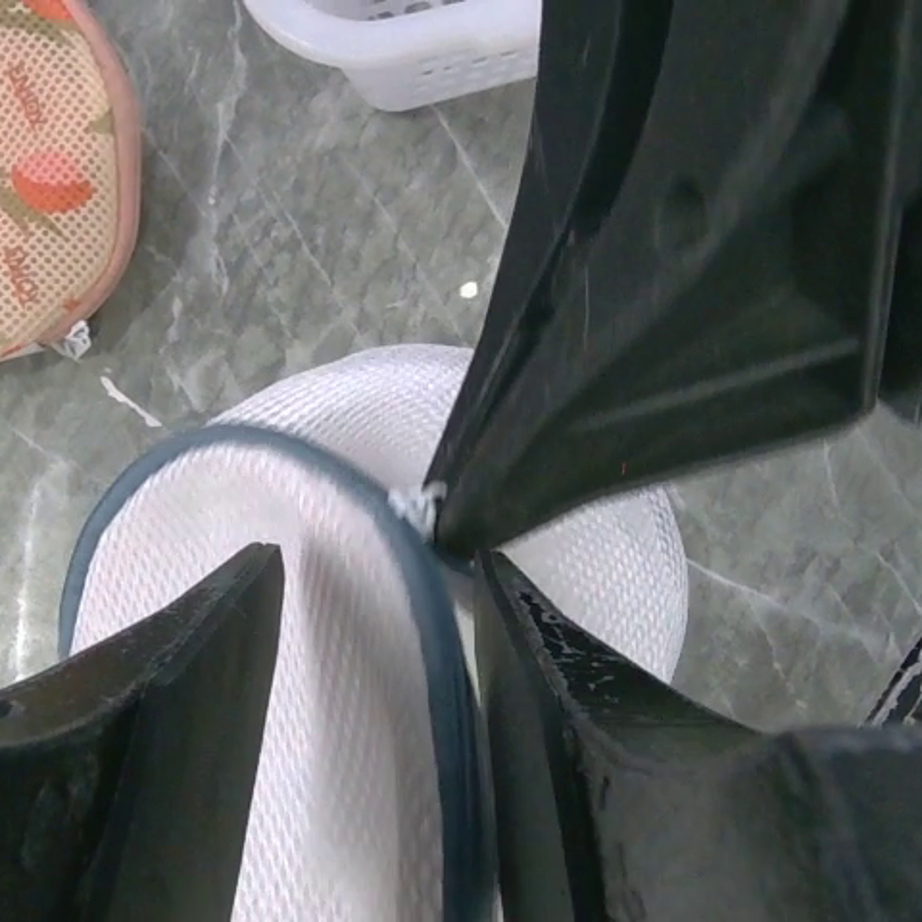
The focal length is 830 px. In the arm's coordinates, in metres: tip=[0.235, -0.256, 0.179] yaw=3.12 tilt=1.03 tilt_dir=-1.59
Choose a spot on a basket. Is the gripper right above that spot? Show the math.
Basket: pixel (421, 52)
Going straight down, the gripper lands at: (376, 563)
Error right in the picture ~ 0.007 m
Error up in the picture ~ 0.144 m
Picture right, in the arm's axes = (cos(yaw), sin(yaw)) = (cos(3.12), sin(3.12)) = (-1.000, 0.022)
Picture up, in the arm's axes = (-sin(yaw), cos(yaw)) = (-0.022, -1.000)
Move = error right * picture right + error up * picture up = 0.007 * (-1.000, 0.022) + 0.144 * (-0.022, -1.000) = (-0.010, -0.144) m
New position = tip + move = (0.235, -0.256) + (-0.010, -0.144) = (0.225, -0.400) m
Length of the move = sqrt((-0.010)**2 + (-0.144)**2) = 0.144 m
Lined up (within 0.02 m)? 0.144 >= 0.02, so no
